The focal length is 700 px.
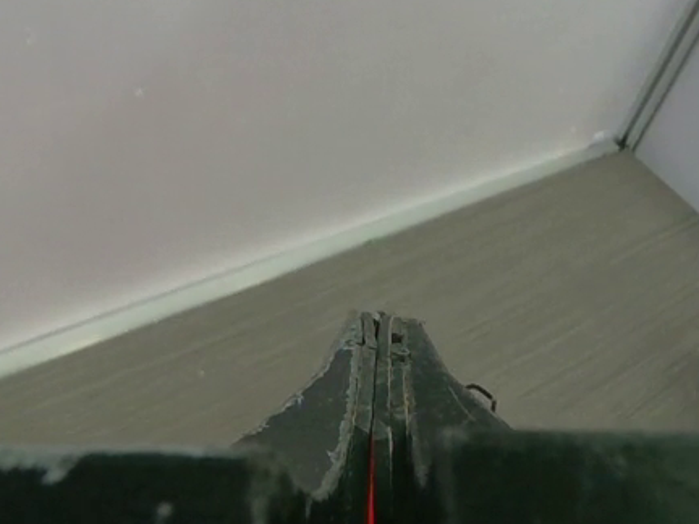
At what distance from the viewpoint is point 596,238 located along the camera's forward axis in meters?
0.85

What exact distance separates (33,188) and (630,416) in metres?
0.58

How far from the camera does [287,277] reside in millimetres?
737

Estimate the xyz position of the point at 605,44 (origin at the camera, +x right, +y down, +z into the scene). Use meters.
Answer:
(0.310, -0.263, 0.816)

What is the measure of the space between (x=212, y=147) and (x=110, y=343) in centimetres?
20.5

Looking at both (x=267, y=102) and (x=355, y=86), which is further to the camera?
(x=355, y=86)

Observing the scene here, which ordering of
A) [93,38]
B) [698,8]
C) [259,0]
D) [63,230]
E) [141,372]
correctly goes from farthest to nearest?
1. [698,8]
2. [141,372]
3. [63,230]
4. [259,0]
5. [93,38]

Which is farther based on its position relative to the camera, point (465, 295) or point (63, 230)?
point (465, 295)

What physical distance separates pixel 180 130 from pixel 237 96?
5.4 cm

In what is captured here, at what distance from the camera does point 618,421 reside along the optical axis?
2.232ft

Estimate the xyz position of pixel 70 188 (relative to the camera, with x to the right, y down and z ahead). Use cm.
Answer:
(-21.8, -5.8, 56.4)

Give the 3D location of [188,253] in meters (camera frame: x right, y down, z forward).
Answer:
(-0.155, -0.009, 0.691)

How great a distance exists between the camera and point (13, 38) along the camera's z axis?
0.45 metres

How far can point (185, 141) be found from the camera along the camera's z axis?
0.59m

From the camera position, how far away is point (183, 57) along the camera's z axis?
529 millimetres

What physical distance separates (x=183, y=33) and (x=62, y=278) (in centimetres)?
25.0

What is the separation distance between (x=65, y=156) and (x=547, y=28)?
502 mm

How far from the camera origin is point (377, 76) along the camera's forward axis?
655mm

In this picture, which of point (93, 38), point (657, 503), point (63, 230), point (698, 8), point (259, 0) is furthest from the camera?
point (698, 8)

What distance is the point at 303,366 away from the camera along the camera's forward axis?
669mm

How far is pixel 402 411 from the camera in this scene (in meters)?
0.09

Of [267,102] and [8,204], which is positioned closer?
[8,204]

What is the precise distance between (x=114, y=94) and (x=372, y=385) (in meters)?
0.48
